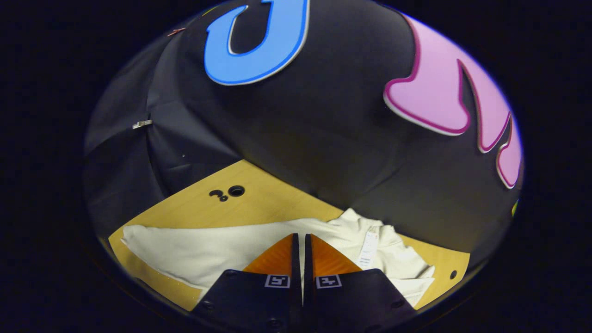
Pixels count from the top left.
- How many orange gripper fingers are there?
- There are two orange gripper fingers.
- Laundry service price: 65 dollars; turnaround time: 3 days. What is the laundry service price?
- 65 dollars
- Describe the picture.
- A fisheye view shows a gripper with orange fingers over a cream garment on a wooden table, with a black cloth bearing large blue and pink shapes behind it.
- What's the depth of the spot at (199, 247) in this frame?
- 0.247m
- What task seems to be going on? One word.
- Folding
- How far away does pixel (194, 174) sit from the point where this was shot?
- 0.632m
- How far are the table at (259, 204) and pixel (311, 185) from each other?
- 0.163m
